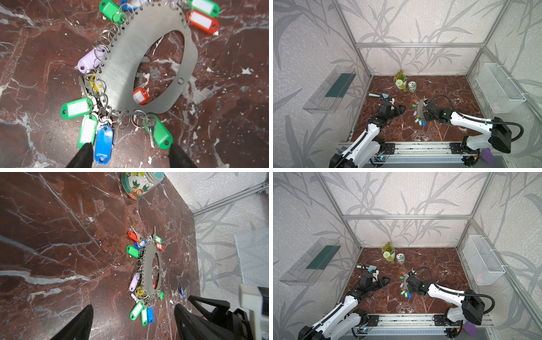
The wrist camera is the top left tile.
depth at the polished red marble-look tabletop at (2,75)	20 cm
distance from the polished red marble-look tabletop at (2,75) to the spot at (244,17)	38 cm
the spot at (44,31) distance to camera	21 cm
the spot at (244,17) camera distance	20 cm
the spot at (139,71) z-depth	20 cm
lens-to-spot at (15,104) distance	20 cm
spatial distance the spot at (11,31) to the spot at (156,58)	23 cm
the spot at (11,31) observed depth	21 cm
